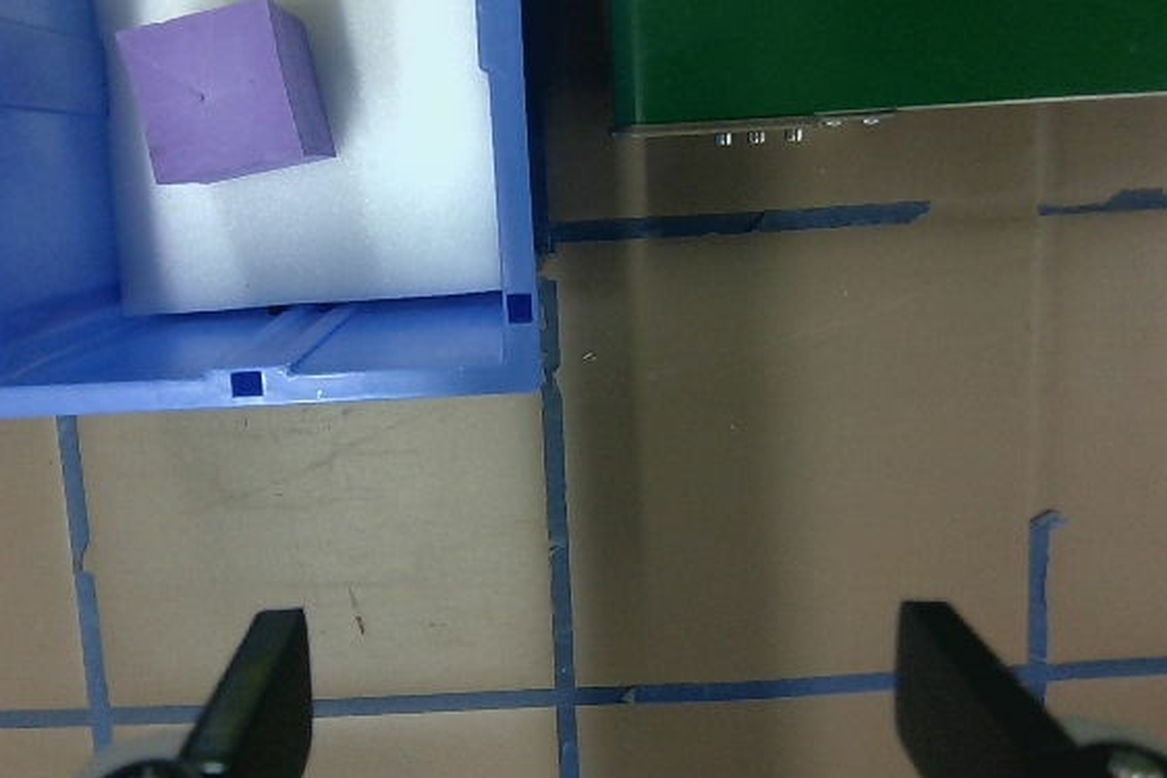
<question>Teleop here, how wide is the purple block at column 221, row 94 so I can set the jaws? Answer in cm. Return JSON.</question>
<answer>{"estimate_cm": 7.1}</answer>
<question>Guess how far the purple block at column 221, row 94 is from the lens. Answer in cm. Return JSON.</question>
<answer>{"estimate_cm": 36.9}</answer>
